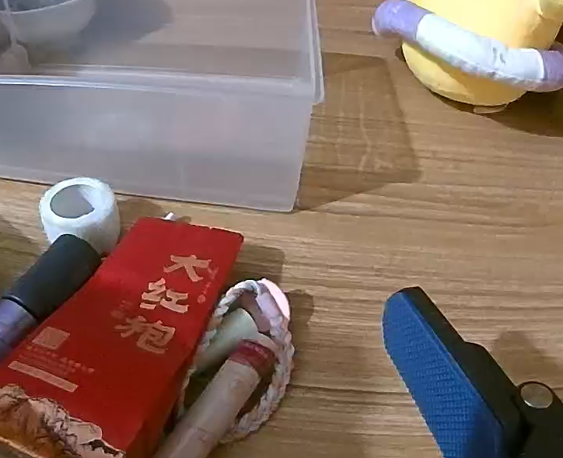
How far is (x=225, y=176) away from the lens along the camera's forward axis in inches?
9.68

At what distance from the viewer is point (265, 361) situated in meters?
0.180

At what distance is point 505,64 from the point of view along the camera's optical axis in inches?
10.38

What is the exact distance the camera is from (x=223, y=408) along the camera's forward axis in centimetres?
16.2

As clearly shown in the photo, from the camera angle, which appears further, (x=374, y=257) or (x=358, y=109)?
(x=358, y=109)

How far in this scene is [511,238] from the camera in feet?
0.851

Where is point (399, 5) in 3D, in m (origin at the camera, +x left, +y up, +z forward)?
(-0.089, 0.150, 0.305)

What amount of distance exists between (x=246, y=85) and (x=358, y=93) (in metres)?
0.179

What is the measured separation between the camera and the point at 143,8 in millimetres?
325

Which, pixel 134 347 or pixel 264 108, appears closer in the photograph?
pixel 134 347

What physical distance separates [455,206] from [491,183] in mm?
40

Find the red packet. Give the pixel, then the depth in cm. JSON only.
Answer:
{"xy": [111, 348], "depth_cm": 15.0}

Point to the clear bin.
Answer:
(111,115)

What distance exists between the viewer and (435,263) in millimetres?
243

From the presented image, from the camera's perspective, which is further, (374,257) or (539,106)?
(539,106)

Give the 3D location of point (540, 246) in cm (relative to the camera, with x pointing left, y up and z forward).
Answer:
(-15.4, -1.5, 25.5)

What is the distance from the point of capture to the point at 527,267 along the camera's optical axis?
0.244 m

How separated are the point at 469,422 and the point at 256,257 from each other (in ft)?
0.561

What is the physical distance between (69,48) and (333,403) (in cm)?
33.5
